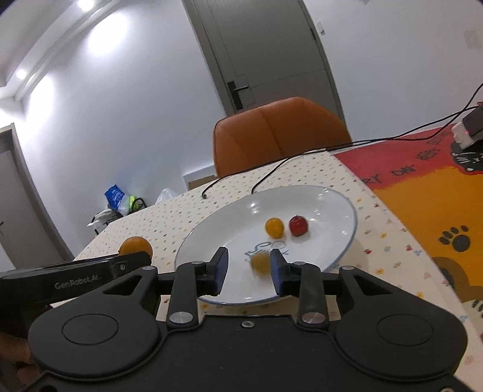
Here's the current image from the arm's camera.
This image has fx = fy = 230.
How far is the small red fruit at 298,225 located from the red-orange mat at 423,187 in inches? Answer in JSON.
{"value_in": 8.2}
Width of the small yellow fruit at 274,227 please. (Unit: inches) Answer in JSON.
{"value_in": 1.0}
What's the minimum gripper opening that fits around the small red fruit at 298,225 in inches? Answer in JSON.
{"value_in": 0.9}
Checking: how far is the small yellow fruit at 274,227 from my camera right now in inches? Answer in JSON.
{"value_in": 10.8}
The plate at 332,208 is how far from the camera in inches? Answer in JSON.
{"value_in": 10.0}
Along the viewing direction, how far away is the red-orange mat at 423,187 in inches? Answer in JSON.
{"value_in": 10.4}
